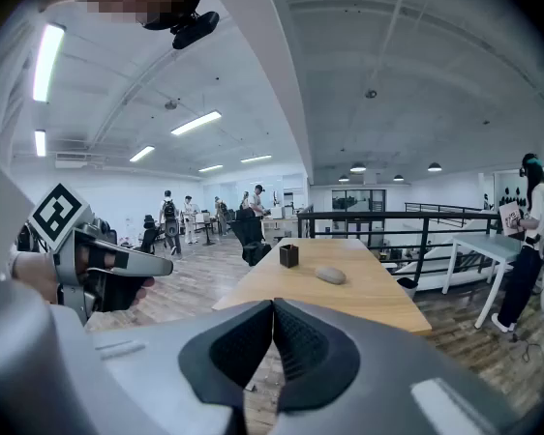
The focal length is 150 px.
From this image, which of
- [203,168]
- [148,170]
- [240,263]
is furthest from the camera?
[203,168]

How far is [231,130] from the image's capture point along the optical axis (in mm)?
4264

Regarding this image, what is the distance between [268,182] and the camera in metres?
5.948

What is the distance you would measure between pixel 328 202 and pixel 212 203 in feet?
16.892

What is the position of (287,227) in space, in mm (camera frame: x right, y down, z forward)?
(636, 403, 5782)

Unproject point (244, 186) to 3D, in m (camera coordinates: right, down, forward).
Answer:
(-1.152, -1.322, 6.020)

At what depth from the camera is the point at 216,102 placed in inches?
114.34

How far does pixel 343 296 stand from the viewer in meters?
0.533

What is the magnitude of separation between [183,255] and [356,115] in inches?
234.93

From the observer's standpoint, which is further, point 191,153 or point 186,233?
point 191,153

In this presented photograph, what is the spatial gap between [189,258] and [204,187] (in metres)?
4.102

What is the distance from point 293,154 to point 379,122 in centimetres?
333.4

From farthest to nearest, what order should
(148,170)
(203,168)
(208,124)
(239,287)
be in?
(203,168)
(148,170)
(208,124)
(239,287)

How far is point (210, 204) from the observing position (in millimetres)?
6184

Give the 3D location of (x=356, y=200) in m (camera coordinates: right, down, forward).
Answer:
(3.710, -0.777, 5.900)

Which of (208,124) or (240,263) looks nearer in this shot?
(240,263)

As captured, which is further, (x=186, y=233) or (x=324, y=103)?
(x=186, y=233)

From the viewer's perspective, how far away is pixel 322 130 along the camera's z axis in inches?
164.23

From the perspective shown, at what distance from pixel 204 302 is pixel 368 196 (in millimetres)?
6860

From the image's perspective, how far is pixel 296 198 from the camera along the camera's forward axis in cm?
604.3

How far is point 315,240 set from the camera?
1471 mm

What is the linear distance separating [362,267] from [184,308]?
1.925 meters

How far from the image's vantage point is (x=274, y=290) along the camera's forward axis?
63.2cm
